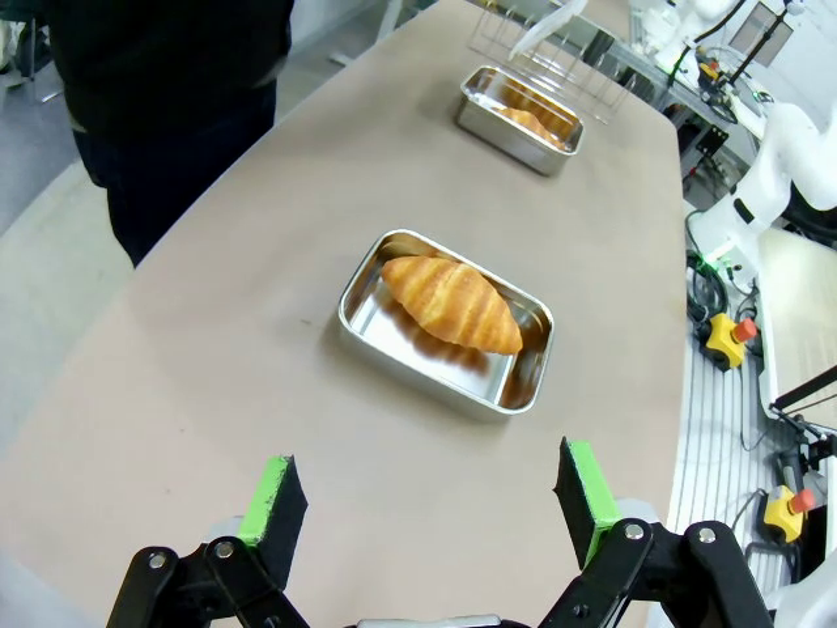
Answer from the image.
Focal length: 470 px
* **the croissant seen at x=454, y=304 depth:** 42.0 cm
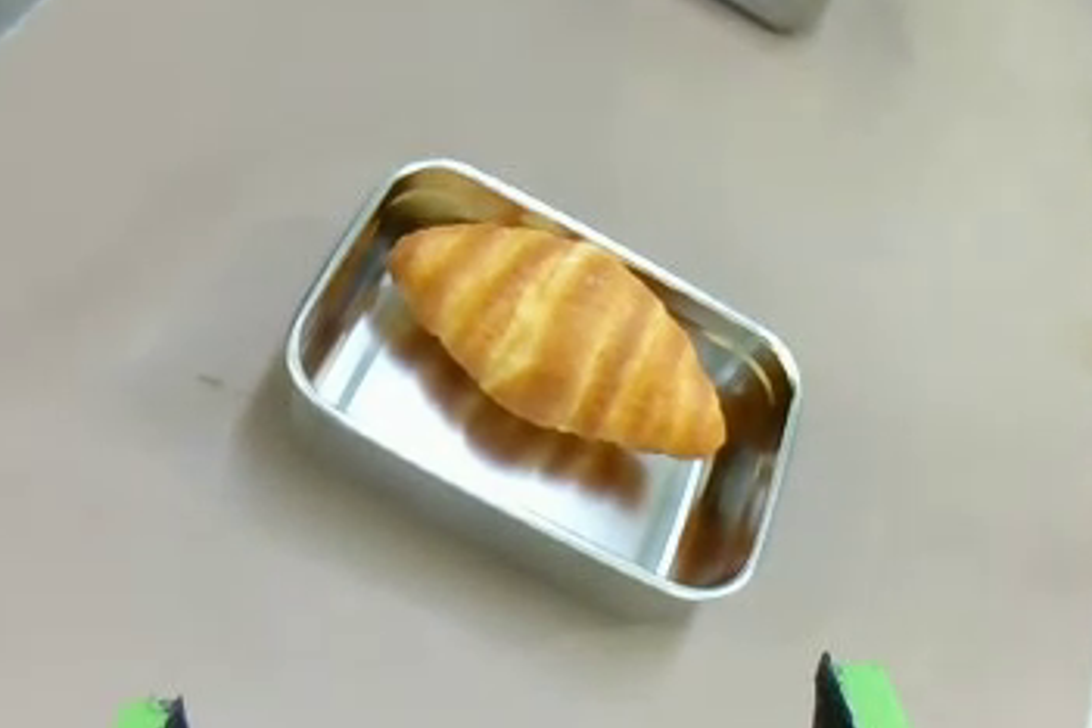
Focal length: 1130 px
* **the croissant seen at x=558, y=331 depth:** 42.0 cm
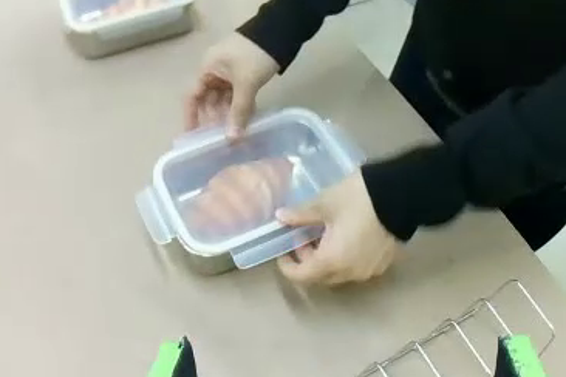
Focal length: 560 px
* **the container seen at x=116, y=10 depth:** 72.6 cm
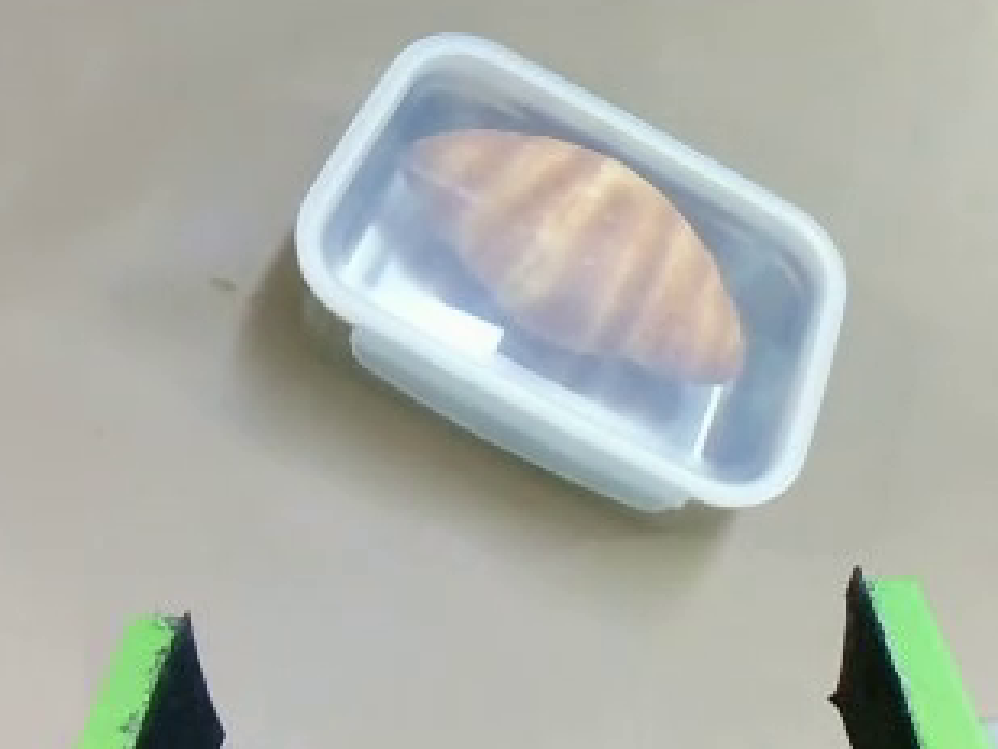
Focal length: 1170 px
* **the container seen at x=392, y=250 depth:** 42.4 cm
